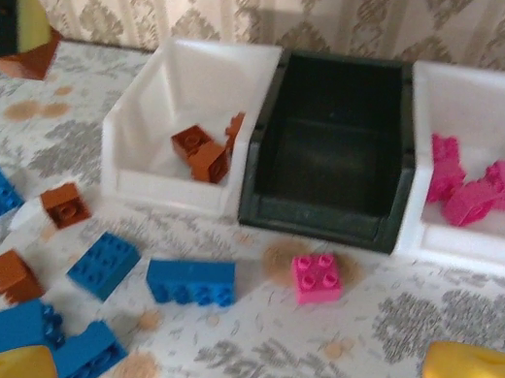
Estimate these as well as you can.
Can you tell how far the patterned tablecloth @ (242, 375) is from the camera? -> Its depth is about 26.0 cm.
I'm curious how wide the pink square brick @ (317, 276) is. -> 3.5 cm or so.
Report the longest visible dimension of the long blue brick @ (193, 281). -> Best guess, 6.3 cm.
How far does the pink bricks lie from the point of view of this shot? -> 30.4 cm or so.
